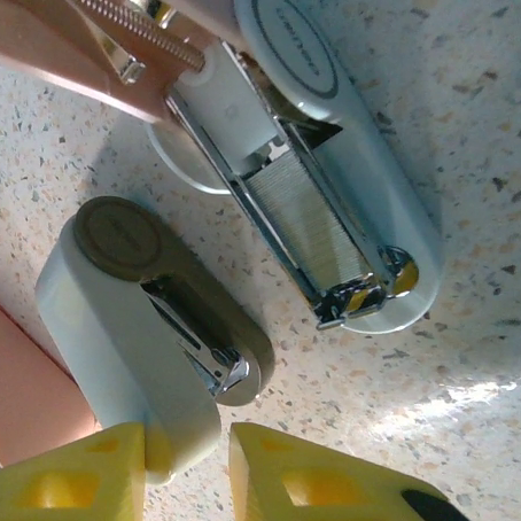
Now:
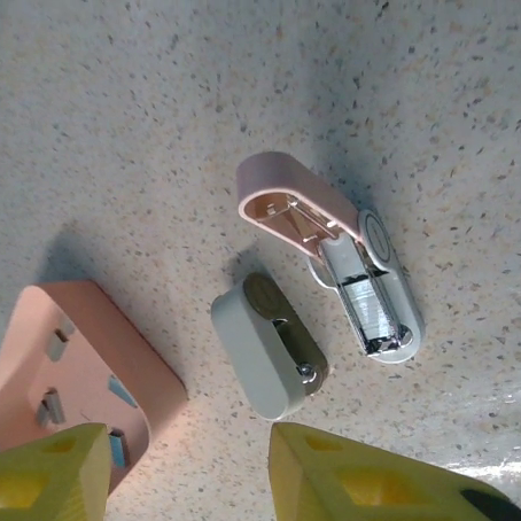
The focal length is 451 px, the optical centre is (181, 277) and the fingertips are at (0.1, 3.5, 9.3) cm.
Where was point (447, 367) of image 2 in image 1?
[508, 325]
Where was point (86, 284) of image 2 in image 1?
out of view
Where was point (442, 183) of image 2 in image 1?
out of view
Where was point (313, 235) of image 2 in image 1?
[135, 63]
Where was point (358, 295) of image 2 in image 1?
[280, 195]
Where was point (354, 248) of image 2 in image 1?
[244, 79]
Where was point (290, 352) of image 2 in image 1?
[194, 332]
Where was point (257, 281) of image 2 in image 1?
[102, 213]
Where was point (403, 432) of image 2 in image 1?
[426, 457]
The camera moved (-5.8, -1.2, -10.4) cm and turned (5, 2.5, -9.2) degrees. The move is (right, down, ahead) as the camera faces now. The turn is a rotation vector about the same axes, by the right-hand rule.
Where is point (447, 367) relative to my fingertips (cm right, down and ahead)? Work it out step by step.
Same point in image 1: (508, 325)
Lens distortion: small
With the camera's turn undone = (508, 325) rotated by (-5, -2.5, 9.2) degrees = (470, 413)
Shift in y = 413 - 367 = 46 px
Pixels from centre = 413 - 277 = 136 px
Depth = (focal length * move down - pixels from centre * move ahead) / shift = (451 * (-1.2) - 136 * (-10.4)) / 46 = (-541.2 - (-1414.4)) / 46 = 873.2 / 46 = 19.0 cm
Right of the camera ≈ 11.4 cm
Down from the camera ≈ 3.8 cm
From the fingertips = (right, down, depth) - fingertips = (11.4, 3.8, 19.0) - (0.1, 3.5, 9.3) = (11.3, 0.3, 9.7) cm
Between the fingers? no
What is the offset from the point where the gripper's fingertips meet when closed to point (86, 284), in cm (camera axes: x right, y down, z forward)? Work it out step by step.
Same point in image 1: out of view, so can't triangulate
Estimated depth ≈ 30.6 cm
Right of the camera = (x - centre x) * depth / focal length = (86 - 181) * 30.6 / 451 = -6.4 cm
Down from the camera = (y - centre y) * depth / focal length = (284 - 277) * 30.6 / 451 = 0.5 cm
From the fingertips = (right, down, depth) - fingertips = (-6.4, 0.5, 30.6) - (0.1, 3.5, 9.3) = (-6.5, -3.0, 21.3) cm
Between the fingers? no
